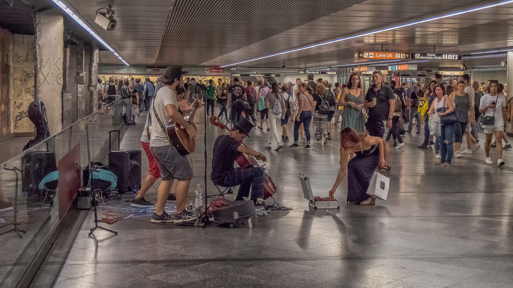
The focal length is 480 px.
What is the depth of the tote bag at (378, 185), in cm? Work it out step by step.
Opposite edges: (383, 175), (375, 198)
True size ≈ 31.2 cm
Size in pixels = sqrt((383 - 375)^2 + (198 - 175)^2) = 24 px
Distance = focal length * true size / size in pixels = 480 * 31.2 / 24 = 624.0 cm
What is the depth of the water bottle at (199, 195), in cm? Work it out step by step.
Opposite edges: (198, 184), (198, 207)
True size ≈ 27.8 cm
Size in pixels = 207 - 184 = 23 px
Distance = focal length * true size / size in pixels = 480 * 27.8 / 23 = 580.2 cm
